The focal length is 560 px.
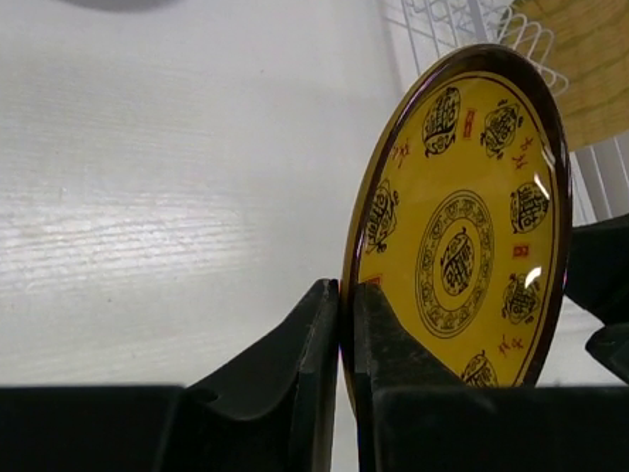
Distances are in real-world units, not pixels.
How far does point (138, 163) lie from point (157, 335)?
0.357ft

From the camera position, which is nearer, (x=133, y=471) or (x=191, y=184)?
(x=133, y=471)

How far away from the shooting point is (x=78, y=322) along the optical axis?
31.3 centimetres

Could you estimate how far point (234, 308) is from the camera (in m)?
0.370

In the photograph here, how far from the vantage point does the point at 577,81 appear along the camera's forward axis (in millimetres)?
578

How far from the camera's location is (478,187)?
7.77 inches

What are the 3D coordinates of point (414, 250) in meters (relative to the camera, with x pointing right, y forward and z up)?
(0.032, 0.175, -0.005)

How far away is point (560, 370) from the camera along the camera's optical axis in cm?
56.9

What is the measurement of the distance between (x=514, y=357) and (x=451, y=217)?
0.077m

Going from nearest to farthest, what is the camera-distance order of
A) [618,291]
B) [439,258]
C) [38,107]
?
[439,258]
[618,291]
[38,107]

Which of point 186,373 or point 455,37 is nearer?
point 186,373

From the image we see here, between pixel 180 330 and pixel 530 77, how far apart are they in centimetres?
24.7

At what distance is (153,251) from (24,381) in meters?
0.099

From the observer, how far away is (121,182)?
352 mm

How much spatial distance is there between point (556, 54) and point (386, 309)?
588 millimetres

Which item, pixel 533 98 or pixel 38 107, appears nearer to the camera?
pixel 533 98

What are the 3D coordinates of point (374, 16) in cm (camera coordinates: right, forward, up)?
(6.2, 56.3, 22.6)

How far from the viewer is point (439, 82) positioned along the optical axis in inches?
6.25

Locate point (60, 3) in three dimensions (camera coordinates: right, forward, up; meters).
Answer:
(-0.161, 0.364, 0.147)

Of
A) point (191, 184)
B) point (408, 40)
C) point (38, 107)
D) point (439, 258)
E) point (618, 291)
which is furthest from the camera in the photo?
point (408, 40)

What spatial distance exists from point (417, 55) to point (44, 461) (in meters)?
0.607

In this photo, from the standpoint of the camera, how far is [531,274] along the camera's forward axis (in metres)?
0.228

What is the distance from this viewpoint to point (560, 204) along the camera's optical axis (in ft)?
0.729
